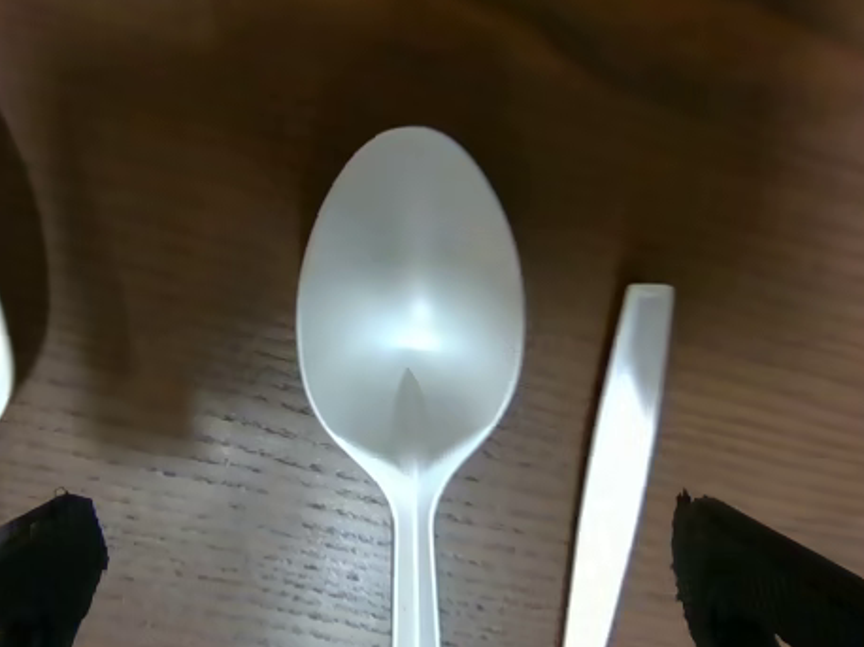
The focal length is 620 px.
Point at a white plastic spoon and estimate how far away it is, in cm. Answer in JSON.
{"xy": [410, 315], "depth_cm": 10.4}
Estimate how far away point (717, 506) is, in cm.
8.7
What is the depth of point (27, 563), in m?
0.078
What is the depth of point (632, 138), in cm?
10.5
